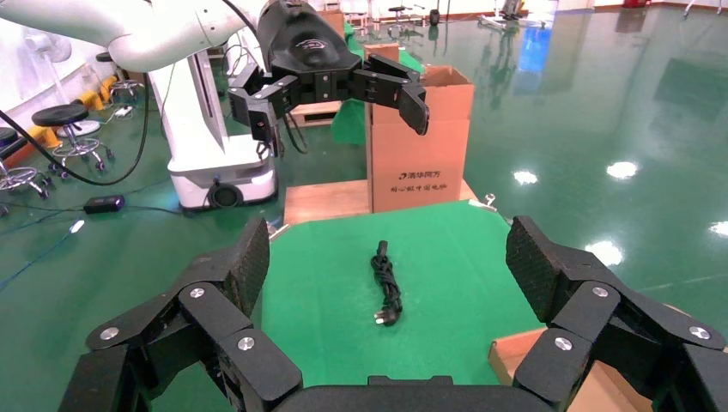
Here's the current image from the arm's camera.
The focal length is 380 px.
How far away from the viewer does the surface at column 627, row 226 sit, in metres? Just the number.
1.740
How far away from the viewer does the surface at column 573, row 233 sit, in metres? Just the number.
1.721
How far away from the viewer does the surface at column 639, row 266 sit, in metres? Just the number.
1.532
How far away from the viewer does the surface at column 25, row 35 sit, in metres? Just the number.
3.111
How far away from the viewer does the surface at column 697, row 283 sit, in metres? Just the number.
1.445
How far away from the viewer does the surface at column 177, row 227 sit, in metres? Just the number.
2.057
